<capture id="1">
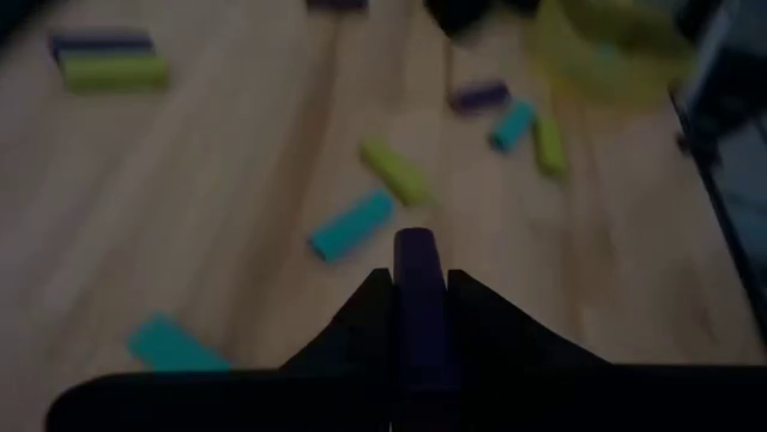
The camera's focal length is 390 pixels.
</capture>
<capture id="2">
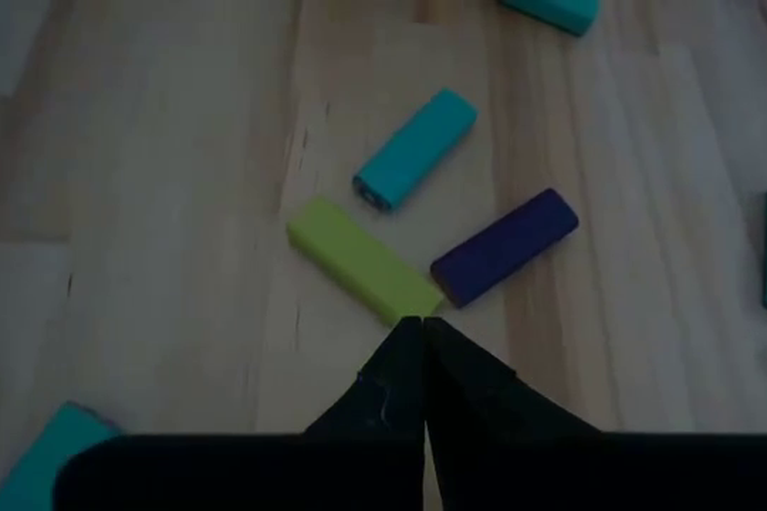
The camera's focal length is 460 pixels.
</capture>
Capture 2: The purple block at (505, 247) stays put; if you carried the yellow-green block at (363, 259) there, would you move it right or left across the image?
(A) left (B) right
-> (B)
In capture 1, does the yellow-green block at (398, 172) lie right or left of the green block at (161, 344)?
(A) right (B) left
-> (A)
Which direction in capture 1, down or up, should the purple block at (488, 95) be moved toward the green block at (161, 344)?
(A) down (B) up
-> (A)
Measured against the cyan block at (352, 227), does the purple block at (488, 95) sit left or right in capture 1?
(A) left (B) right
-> (B)
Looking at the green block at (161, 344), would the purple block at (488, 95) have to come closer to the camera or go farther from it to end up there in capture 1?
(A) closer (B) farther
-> (A)
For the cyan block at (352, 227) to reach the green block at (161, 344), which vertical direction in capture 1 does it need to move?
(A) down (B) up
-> (A)
